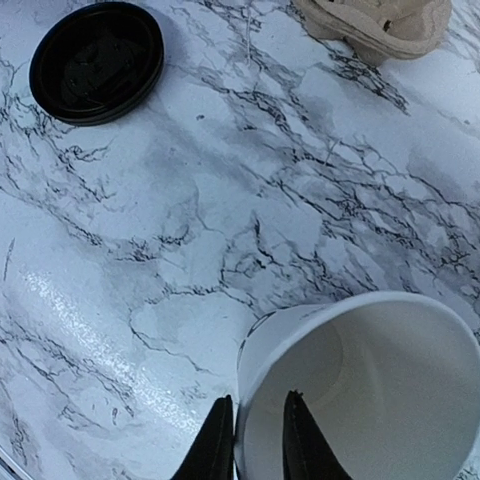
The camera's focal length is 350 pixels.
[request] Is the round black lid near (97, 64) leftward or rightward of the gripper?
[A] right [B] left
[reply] B
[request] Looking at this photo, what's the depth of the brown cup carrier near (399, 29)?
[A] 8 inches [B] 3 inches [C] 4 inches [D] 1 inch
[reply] A
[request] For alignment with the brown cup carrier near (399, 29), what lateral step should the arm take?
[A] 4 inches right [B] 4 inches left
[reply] A
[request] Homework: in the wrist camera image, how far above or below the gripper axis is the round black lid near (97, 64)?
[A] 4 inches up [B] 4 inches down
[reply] A
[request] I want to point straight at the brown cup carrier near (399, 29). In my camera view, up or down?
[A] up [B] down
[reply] A
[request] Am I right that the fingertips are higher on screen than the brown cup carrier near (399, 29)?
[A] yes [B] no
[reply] B
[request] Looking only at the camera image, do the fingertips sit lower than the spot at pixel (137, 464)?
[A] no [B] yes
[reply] A
